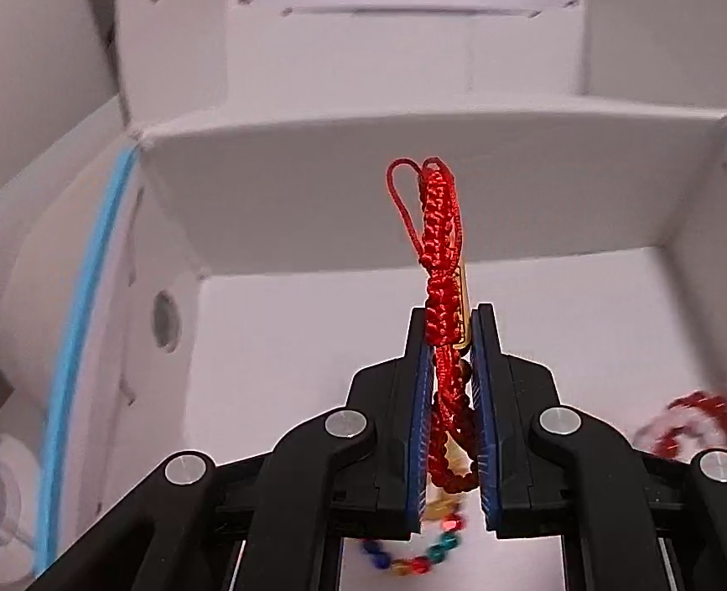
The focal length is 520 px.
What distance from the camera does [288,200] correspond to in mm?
276

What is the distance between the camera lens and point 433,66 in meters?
0.426

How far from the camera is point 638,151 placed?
0.249 meters

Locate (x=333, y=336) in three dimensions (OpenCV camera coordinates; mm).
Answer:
(-18, 24, 306)

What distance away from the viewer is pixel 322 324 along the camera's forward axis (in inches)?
12.19

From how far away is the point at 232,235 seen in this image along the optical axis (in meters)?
0.298

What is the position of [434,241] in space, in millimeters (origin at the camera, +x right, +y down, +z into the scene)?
(15, -11, 108)

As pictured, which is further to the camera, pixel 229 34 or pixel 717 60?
pixel 229 34

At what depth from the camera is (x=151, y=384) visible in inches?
9.68

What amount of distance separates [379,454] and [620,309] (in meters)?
0.274

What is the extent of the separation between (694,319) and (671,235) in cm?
6.5

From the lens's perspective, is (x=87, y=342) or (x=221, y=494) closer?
(x=221, y=494)

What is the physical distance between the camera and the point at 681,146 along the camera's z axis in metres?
0.245

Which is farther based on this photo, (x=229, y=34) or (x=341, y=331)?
(x=229, y=34)

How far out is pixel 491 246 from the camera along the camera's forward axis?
0.314m

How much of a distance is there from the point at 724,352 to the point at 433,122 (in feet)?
0.739

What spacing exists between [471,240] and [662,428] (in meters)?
0.160
